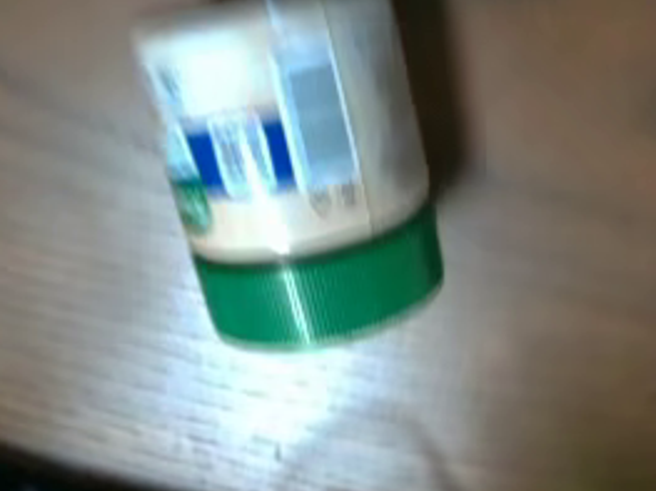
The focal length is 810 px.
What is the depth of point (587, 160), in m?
0.240
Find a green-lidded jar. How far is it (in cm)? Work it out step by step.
Pixel: (280, 83)
Endpoints: (174, 197), (419, 137)
Apparent size = √((419 - 174)² + (197 - 137)²) = 252 px
Actual size ≈ 6.1 cm
Depth = focal length × actual size / apparent size = 810 × 6.1 / 252 = 19.6 cm
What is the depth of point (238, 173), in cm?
18.4
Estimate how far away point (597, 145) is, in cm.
23.8
